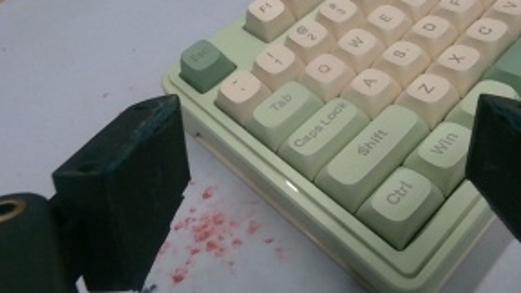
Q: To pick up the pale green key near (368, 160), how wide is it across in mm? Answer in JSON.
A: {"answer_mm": 16}
